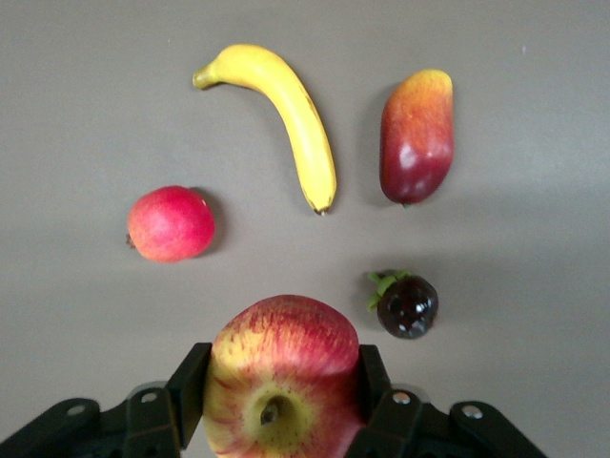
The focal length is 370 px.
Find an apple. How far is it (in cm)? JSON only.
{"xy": [280, 395], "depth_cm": 13.8}
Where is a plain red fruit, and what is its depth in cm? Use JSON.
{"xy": [170, 219], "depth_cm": 33.2}
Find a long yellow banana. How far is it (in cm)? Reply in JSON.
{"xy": [249, 66], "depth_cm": 34.3}
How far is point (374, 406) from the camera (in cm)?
12.2
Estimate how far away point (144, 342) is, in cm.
42.1
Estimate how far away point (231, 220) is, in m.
0.395
